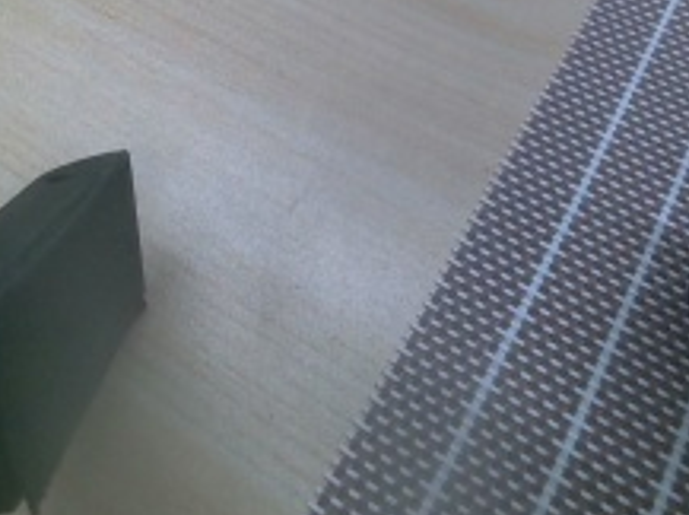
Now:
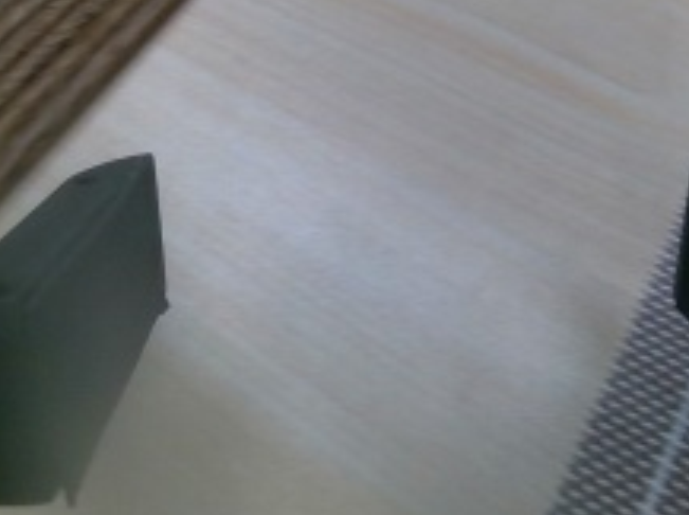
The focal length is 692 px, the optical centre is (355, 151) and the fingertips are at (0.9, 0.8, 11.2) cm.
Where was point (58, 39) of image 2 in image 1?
out of view
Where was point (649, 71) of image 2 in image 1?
out of view
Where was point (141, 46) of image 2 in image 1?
out of view
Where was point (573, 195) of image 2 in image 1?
[412, 102]
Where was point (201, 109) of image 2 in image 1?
[9, 13]
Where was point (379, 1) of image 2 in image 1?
out of view
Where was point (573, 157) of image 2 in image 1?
[416, 63]
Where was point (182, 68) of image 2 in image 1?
out of view
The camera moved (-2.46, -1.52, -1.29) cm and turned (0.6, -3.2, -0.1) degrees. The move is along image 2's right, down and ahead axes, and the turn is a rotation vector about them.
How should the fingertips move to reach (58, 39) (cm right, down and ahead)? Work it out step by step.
Match in image 1: out of view, so can't triangulate
Depth by eye ~ 14.6 cm
Right of the camera = (x - centre x) * depth / focal length = (58 - 355) * 14.6 / 692 = -6.3 cm
Down from the camera = (y - centre y) * depth / focal length = (39 - 151) * 14.6 / 692 = -2.4 cm
Offset = (right, down, depth) - fingertips = (-6.3, -2.4, 14.6) - (0.9, 0.8, 11.2) = (-7.2, -3.2, 3.4) cm
Would closing now pinch that exact spot? no
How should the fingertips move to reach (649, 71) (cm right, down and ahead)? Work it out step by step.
Match in image 1: out of view, so can't triangulate
Depth by eye ~ 14.2 cm
Right of the camera = (x - centre x) * depth / focal length = (649 - 355) * 14.2 / 692 = 6.0 cm
Down from the camera = (y - centre y) * depth / focal length = (71 - 151) * 14.2 / 692 = -1.6 cm
Offset = (right, down, depth) - fingertips = (6.0, -1.6, 14.2) - (0.9, 0.8, 11.2) = (5.1, -2.4, 3.0) cm
Would closing now pinch that exact spot? no
